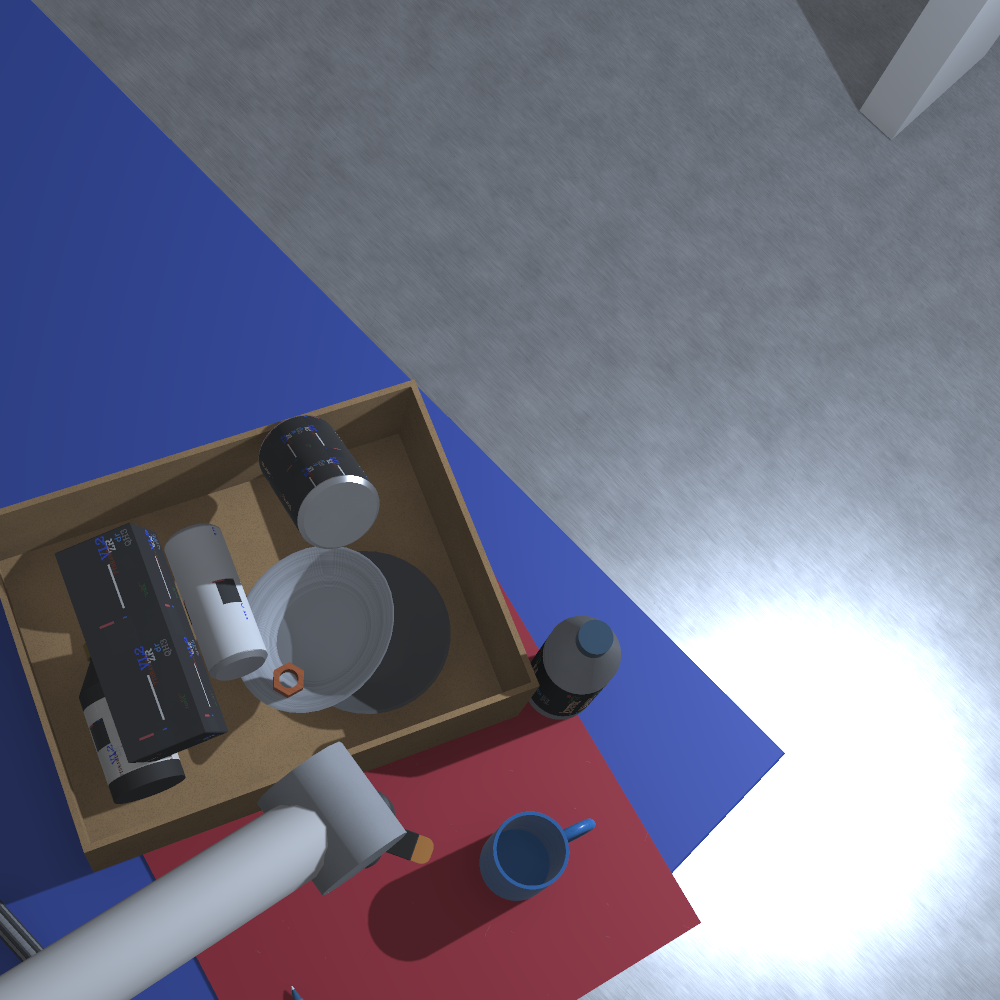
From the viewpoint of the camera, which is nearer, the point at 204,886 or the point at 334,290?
the point at 204,886

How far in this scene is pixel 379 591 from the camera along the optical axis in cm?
155.8

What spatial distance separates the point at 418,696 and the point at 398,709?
0.03m

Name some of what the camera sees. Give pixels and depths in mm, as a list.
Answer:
- box [141,643]: 1447 mm
- can [215,602]: 1538 mm

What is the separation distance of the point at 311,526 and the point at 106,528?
24.4 centimetres

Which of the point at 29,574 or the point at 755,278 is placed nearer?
the point at 29,574

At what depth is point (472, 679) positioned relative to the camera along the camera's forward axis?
163.4cm

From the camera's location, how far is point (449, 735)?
62.39 inches

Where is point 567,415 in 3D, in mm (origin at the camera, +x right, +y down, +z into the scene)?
(97, -121, 2547)

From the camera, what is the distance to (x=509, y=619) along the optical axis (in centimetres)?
153.6

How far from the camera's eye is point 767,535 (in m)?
2.53

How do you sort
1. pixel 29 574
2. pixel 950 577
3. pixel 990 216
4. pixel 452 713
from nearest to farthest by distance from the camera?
pixel 452 713 < pixel 29 574 < pixel 950 577 < pixel 990 216

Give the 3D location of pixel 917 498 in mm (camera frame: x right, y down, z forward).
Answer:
(609, -2, 2587)

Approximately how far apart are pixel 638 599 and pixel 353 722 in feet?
3.04

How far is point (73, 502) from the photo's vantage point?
153.8cm

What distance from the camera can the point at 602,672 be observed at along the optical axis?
1.52 meters

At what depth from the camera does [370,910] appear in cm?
155.5

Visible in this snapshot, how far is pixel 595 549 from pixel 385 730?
92.2 centimetres
